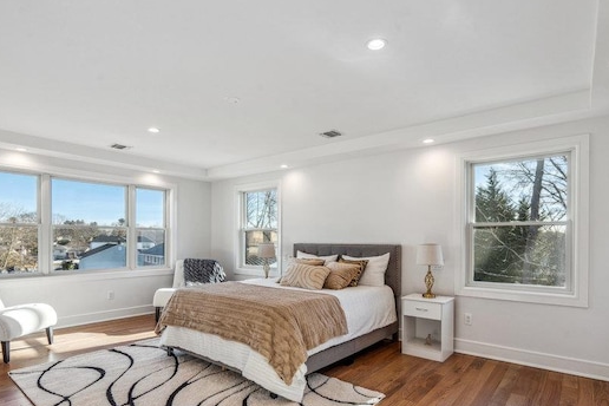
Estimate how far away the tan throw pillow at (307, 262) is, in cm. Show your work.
Edge pixels: (294, 262), (325, 262)
Physical span ≈ 38.3 cm
Span in pixels = 325 - 294 = 31 px
Focal length ≈ 370 px
Depth = focal length * physical span / span in pixels = 370 * 38.3 / 31 = 457.1 cm
